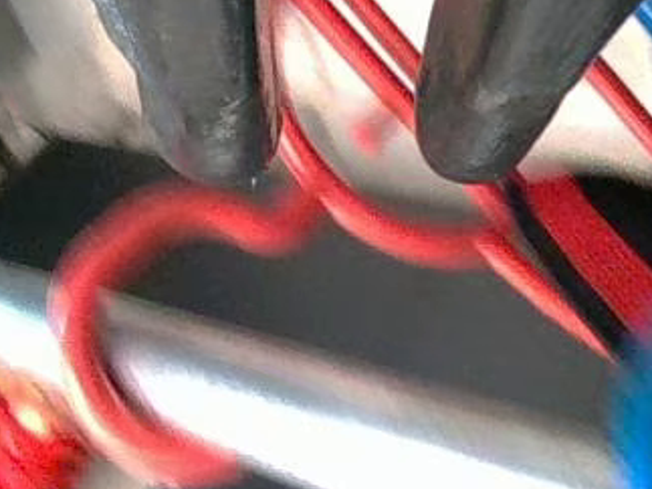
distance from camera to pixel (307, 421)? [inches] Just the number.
5.1
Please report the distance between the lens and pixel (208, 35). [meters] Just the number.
0.069
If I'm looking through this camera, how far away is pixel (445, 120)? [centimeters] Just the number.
9.7
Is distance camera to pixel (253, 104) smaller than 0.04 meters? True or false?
False
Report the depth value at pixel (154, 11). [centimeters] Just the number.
6.6
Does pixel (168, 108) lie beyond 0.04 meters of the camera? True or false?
True
